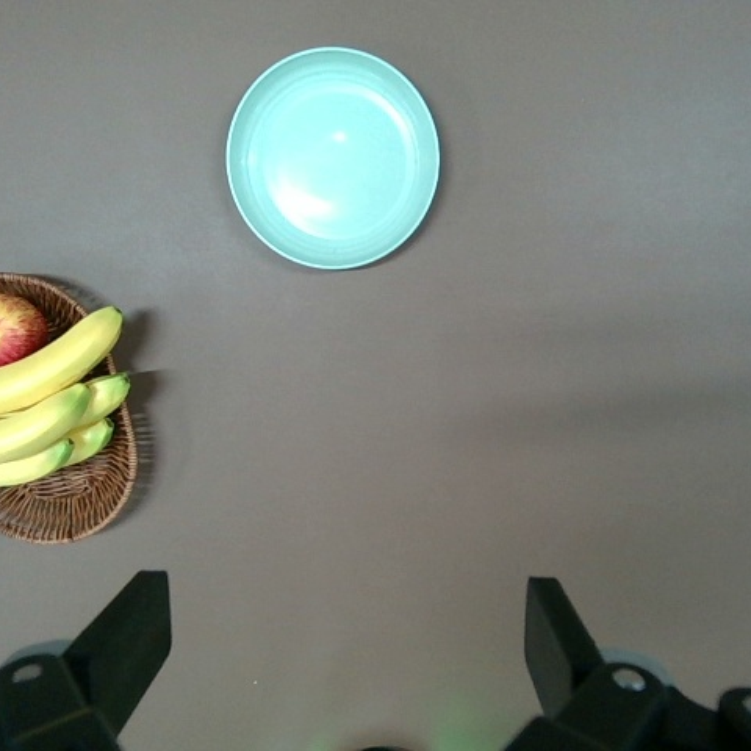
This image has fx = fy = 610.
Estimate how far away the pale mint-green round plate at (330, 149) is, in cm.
54.7
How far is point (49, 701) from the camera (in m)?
0.096
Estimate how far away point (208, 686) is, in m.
0.690
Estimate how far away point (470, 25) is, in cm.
56.2
